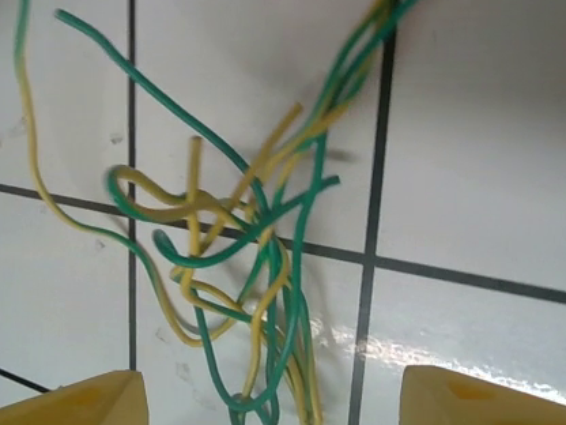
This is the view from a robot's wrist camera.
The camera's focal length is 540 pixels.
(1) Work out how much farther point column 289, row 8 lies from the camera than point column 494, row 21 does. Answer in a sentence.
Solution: Seen from the camera, point column 289, row 8 lies further off than point column 494, row 21 by about 0.024 meters.
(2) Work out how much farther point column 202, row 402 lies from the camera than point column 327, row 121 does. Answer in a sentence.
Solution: Seen from the camera, point column 202, row 402 lies further off than point column 327, row 121 by about 0.057 meters.
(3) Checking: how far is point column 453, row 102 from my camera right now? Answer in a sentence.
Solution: Point column 453, row 102 has a depth from the camera of 0.158 meters.
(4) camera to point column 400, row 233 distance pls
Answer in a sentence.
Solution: The distance from the camera to point column 400, row 233 is 0.173 meters.
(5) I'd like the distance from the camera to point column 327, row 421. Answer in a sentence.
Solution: In camera coordinates, point column 327, row 421 has a depth of 0.198 meters.
